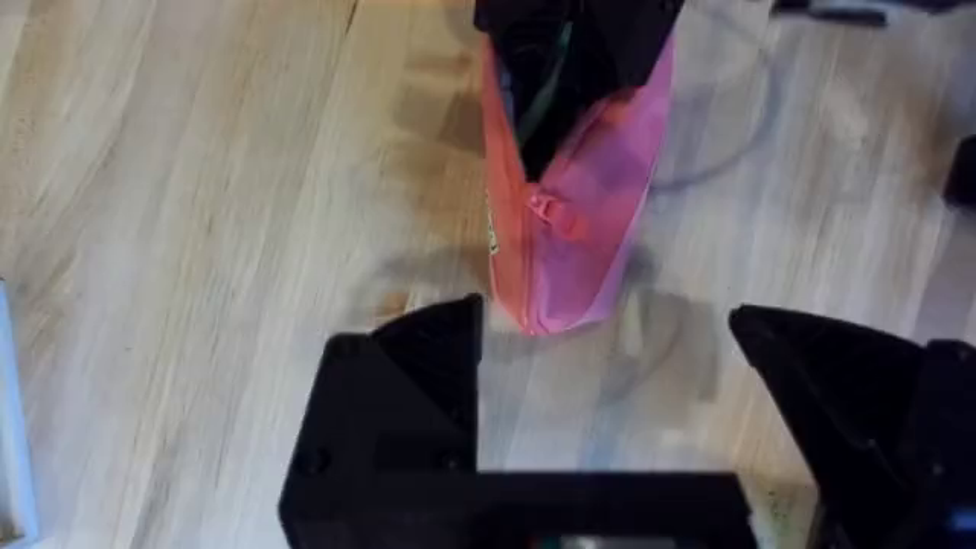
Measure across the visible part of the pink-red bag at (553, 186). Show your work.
Actual span ≈ 9.8 cm
Opposite edges: (487, 186), (648, 186)
Span in the image = 648 - 487 = 161 px
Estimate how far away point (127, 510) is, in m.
0.38
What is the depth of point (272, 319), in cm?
37.8
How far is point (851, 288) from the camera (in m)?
0.36
